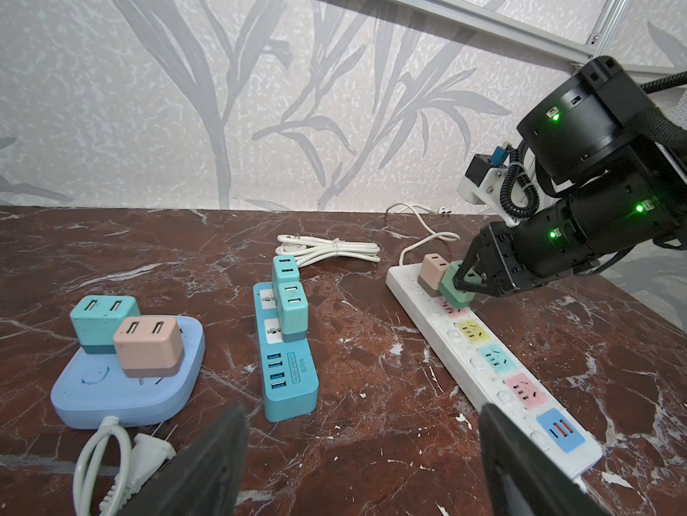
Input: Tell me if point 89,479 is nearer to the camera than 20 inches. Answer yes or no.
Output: yes
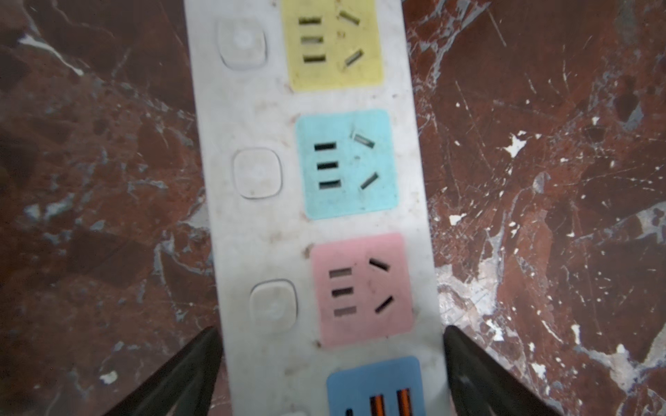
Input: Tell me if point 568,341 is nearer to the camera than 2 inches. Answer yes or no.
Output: no
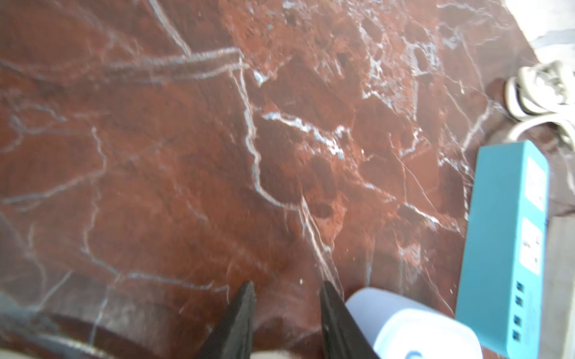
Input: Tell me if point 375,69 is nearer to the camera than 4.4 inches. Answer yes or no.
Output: no
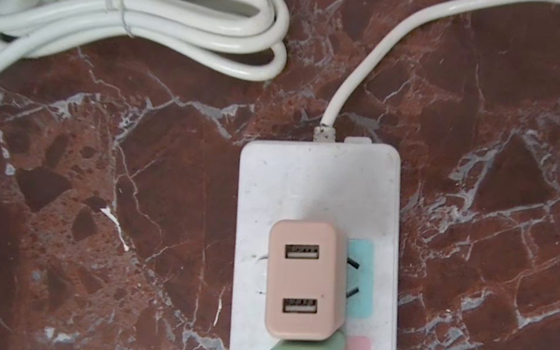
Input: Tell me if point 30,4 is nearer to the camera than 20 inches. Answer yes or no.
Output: yes
